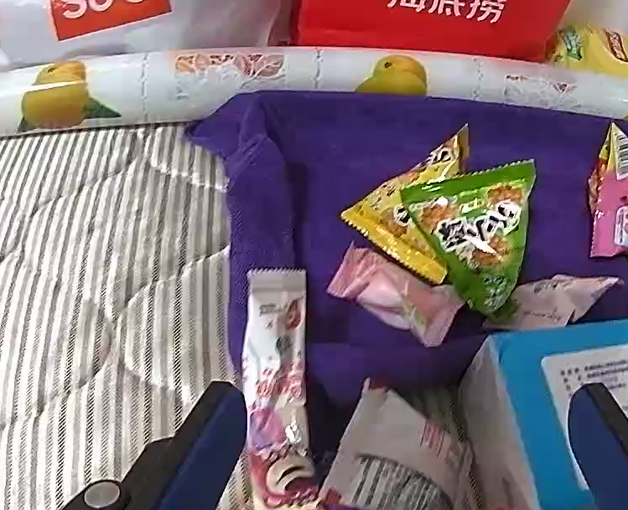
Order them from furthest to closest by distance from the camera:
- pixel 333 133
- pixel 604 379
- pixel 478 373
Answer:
pixel 333 133 → pixel 478 373 → pixel 604 379

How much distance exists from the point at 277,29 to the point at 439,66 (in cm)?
14.7

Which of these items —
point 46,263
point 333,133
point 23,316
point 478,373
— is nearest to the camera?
point 478,373

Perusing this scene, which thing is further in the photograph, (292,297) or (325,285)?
(325,285)

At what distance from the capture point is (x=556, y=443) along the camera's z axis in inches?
7.38

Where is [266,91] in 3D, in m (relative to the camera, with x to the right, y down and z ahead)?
(-0.036, -0.113, 0.348)

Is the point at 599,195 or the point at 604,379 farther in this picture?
the point at 599,195

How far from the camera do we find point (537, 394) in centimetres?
20.2

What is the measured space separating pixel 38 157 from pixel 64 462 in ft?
0.745

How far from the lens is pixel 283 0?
15.65 inches

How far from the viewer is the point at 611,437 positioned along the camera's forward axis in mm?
82

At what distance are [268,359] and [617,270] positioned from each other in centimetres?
23.9

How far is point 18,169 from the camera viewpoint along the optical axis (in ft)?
1.102

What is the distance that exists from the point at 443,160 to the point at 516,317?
100 mm

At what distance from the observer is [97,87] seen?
1.078ft

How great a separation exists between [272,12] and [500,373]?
1.096ft

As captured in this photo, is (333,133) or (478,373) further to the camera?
(333,133)

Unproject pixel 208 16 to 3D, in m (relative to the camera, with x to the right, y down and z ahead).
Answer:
(-0.082, -0.170, 0.340)

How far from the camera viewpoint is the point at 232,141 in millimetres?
340

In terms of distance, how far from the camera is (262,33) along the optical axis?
0.398 meters

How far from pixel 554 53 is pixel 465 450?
1.277ft

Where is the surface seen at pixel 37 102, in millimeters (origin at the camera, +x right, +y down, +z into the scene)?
(-204, -107, 324)

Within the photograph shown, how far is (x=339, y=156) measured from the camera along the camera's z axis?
0.362 metres
